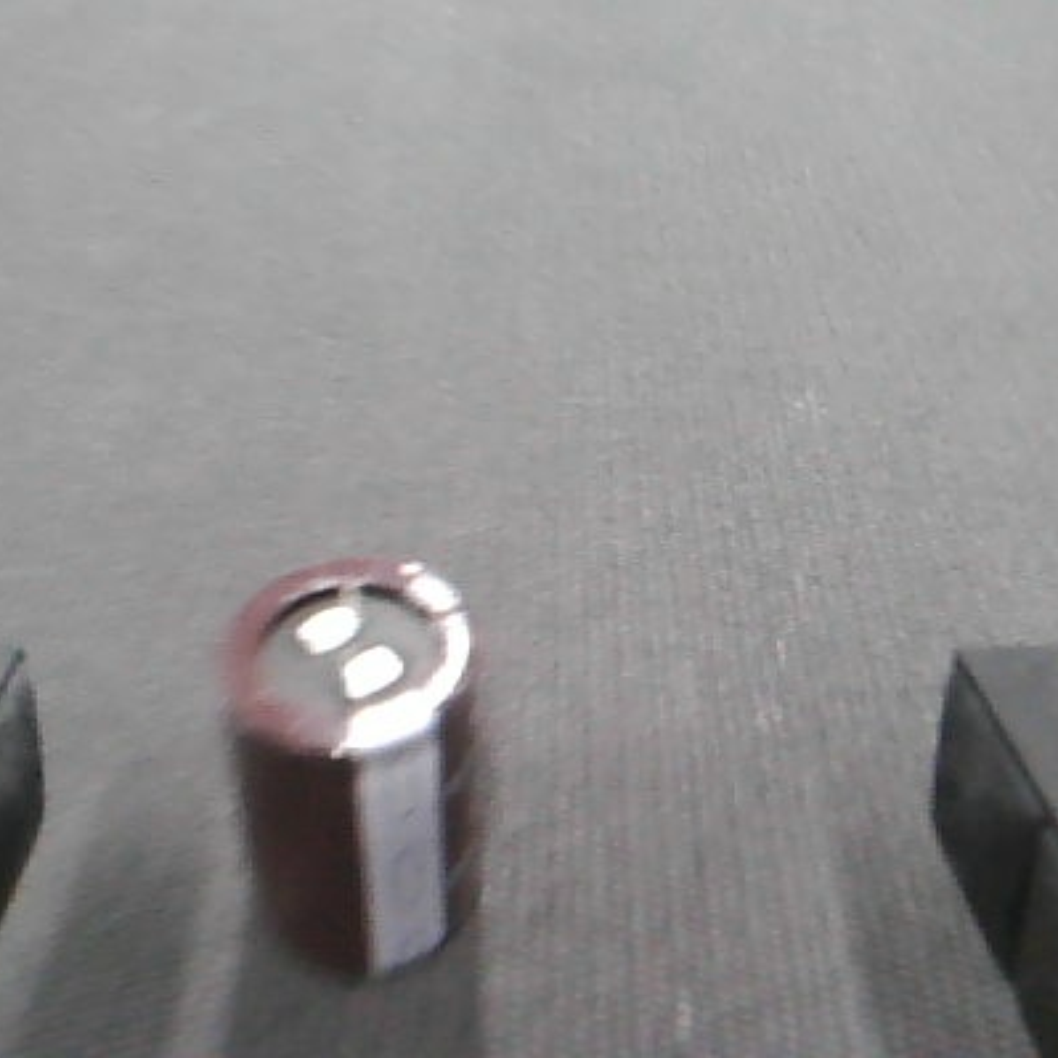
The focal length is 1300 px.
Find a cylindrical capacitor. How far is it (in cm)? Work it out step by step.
Location: (351, 658)
Opposite edges: (346, 560), (356, 974)
Apparent size = √((356 - 346)² + (974 - 560)²) = 414 px
Actual size ≈ 5.0 cm
Distance from the camera = focal length · actual size / apparent size = 1300 · 5.0 / 414 = 15.7 cm
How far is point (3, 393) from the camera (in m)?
0.253
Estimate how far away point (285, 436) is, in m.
0.247
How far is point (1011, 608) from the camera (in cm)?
22.2
